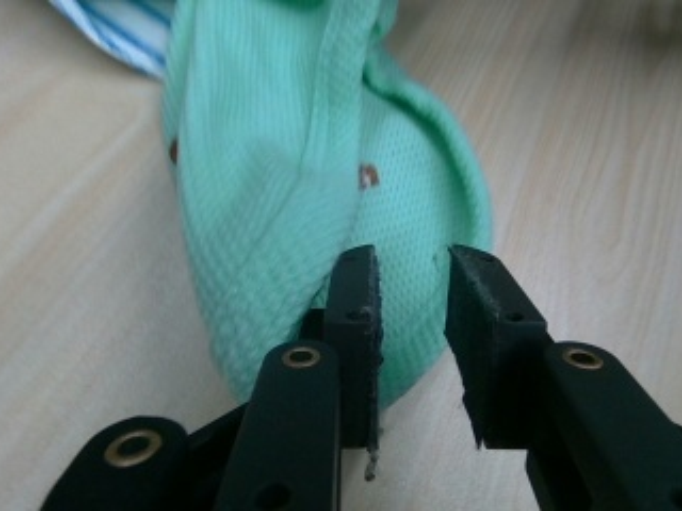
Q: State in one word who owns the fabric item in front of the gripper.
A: Unknown
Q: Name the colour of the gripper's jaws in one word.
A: Black
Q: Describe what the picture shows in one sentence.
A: A black two-fingered gripper is positioned over a folded mint-green textured cloth on a pale wood-grain surface, with part of a blue and white striped item at the top left.
Q: What distance separates the mint-green cloth at pixel 284,192 from the camera, in inches?
A: 4 inches
